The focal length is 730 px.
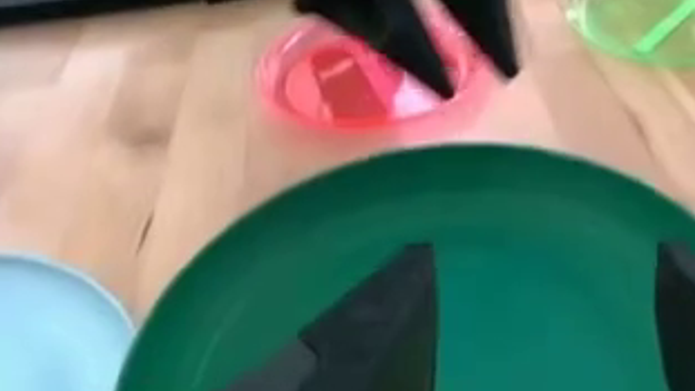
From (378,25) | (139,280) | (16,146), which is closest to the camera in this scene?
(378,25)

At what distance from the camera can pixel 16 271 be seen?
1.288 ft

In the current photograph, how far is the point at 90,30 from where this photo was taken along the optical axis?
0.62 m

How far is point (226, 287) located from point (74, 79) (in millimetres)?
302

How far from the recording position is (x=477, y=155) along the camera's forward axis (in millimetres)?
359

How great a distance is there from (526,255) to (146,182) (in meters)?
0.23

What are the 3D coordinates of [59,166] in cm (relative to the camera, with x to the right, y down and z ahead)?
(-17.0, -1.8, 47.3)

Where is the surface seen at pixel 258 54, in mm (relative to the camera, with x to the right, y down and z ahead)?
(-62, -102, 546)

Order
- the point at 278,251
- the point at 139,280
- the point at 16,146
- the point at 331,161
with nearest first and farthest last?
the point at 278,251 → the point at 139,280 → the point at 331,161 → the point at 16,146

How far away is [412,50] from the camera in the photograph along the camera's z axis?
30.0 cm

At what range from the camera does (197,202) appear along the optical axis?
42.4 cm

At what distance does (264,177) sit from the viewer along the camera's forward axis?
433 millimetres

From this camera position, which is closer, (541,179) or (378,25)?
(378,25)

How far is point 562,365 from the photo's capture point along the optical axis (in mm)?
288

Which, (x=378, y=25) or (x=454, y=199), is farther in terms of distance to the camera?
(x=454, y=199)

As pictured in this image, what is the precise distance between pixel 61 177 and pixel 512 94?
27.7 centimetres

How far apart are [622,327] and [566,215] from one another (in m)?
0.06

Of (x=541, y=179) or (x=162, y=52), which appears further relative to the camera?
(x=162, y=52)

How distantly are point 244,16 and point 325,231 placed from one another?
311mm

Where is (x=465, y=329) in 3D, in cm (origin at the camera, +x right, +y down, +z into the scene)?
(5.1, 5.7, 31.0)

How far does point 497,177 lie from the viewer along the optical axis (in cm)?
35.4

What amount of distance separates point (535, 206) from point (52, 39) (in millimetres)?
437

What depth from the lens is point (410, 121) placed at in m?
0.45
